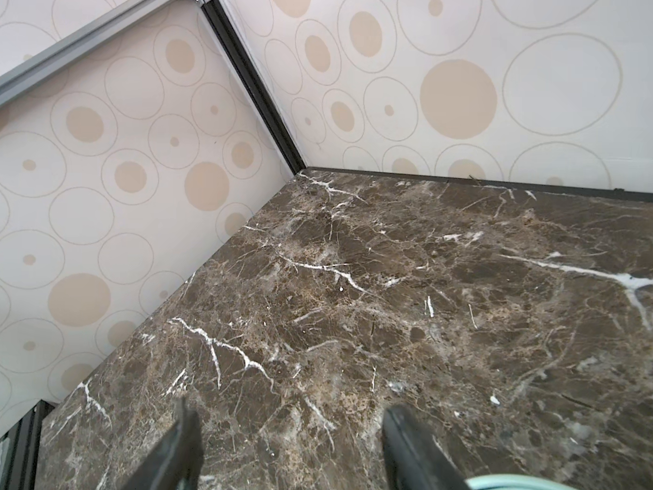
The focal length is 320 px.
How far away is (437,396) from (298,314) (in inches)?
7.87

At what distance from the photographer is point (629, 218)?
1.099ft

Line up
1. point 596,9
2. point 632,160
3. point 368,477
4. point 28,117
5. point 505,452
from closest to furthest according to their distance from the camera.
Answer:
point 505,452
point 368,477
point 596,9
point 632,160
point 28,117

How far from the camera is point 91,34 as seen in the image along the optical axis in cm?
50.1

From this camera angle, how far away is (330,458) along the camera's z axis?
0.293 meters

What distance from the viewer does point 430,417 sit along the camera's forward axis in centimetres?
28.4

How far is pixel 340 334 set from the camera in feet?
1.258

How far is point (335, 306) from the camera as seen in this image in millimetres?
417

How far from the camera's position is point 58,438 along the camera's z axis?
47.9 cm

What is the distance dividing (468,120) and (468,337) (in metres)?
0.283

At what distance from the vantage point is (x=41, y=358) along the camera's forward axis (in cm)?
56.6

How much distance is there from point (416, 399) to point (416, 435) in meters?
0.240

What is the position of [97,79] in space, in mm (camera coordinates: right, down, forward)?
(-419, -282, 537)

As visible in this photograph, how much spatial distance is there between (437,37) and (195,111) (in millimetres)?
488

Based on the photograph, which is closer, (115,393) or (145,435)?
(145,435)

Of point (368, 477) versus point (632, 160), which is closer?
point (368, 477)

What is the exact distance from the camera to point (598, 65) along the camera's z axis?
331mm

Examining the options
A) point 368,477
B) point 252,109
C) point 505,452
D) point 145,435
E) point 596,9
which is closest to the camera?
point 505,452

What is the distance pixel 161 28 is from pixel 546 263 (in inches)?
28.30

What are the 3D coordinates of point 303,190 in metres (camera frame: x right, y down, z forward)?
(-0.054, -0.111, 0.693)

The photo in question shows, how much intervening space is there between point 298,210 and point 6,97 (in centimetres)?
50.5

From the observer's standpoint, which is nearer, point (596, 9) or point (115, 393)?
point (596, 9)

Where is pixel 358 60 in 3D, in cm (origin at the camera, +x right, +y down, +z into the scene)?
(4.7, -27.0, 50.4)
